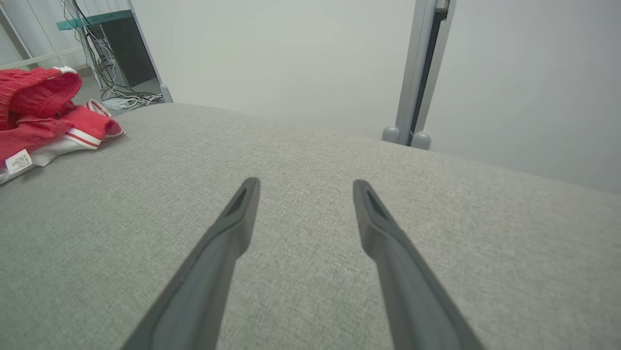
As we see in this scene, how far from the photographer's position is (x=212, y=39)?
710 mm

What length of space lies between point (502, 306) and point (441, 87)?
45.2cm

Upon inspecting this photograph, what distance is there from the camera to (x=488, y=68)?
40.9 cm

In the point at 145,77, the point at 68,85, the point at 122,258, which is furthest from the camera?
the point at 145,77

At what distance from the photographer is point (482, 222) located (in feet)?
0.58

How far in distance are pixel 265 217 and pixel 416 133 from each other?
476 millimetres

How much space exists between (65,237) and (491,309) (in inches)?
12.50

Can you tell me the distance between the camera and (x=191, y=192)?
225 millimetres

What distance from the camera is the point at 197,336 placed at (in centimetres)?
5.2

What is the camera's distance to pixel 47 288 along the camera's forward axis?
0.15m

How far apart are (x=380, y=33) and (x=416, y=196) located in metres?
0.41

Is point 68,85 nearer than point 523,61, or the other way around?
point 68,85

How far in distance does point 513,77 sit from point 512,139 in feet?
0.40

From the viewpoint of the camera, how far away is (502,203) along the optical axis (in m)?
0.20

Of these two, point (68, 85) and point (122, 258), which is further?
point (68, 85)

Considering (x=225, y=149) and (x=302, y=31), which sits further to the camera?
(x=302, y=31)

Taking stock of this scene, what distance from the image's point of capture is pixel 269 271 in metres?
0.15

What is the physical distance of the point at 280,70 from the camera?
2.118ft

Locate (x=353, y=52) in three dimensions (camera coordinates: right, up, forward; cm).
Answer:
(10.3, 26.5, 51.9)

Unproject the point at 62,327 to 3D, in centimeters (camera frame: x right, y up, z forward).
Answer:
(-15.1, -9.7, 13.4)

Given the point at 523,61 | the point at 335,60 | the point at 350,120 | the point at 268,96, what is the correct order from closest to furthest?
1. the point at 523,61
2. the point at 335,60
3. the point at 350,120
4. the point at 268,96

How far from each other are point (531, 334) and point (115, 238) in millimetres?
284

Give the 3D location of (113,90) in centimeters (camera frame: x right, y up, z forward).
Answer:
(-140.1, 58.8, 165.7)
